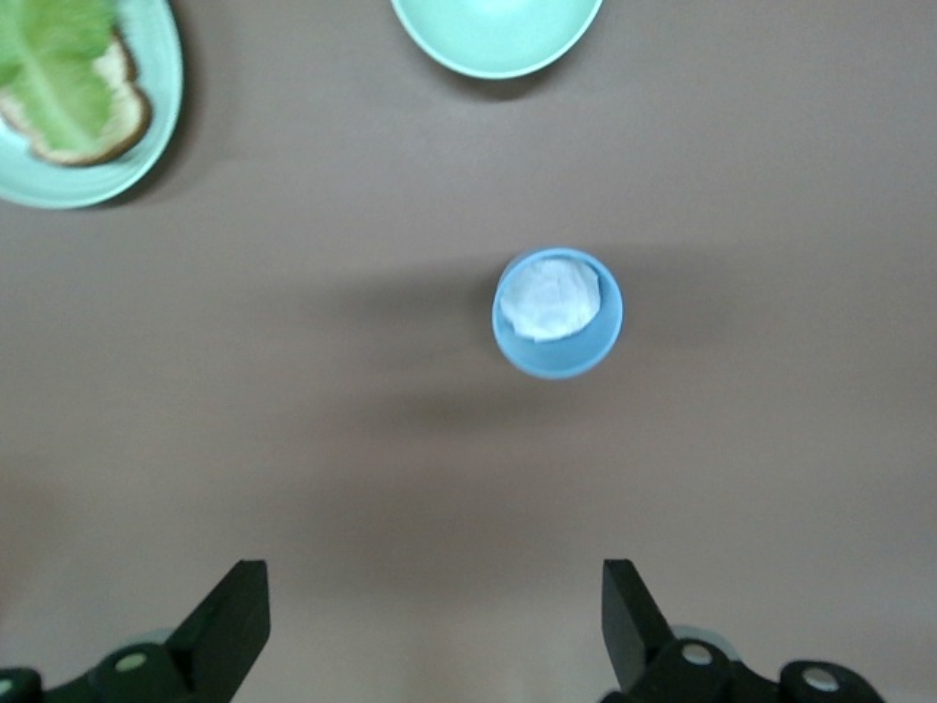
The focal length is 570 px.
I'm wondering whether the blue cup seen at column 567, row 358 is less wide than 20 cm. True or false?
True
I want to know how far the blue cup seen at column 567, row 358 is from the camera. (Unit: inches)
15.7
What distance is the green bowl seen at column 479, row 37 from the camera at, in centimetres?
37.7
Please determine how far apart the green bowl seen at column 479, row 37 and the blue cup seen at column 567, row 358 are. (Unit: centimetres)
22.4
